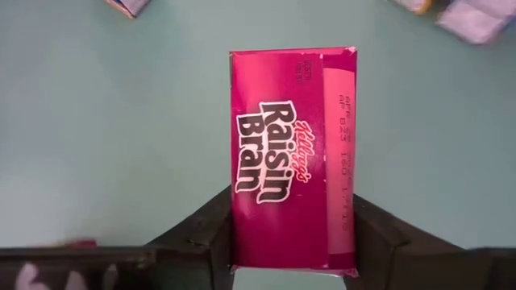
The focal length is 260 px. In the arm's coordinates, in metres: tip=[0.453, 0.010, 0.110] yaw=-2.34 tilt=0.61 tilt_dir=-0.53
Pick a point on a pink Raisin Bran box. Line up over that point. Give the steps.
Pink Raisin Bran box: pixel (292, 157)
Where the gripper would land: (284, 193)
Gap right in the image ≈ 0.006 m
Gap up in the image ≈ 0.008 m
Image right, in the arm's axes = (cos(yaw), sin(yaw)) = (cos(-2.34), sin(-2.34)) = (-0.696, -0.718)
Image up, in the arm's axes = (-sin(yaw), cos(yaw)) = (0.718, -0.696)
Move = gap right × image right + gap up × image up = 0.006 × (-0.696, -0.718) + 0.008 × (0.718, -0.696) = (0.002, -0.010) m
Target = tip + move = (0.453, 0.010) + (0.002, -0.010) = (0.455, 0.000) m
Length of the move = √(0.002² + (-0.010)²) = 0.010 m
Already lined up (within 0.02 m)? 0.010 < 0.02, so yes
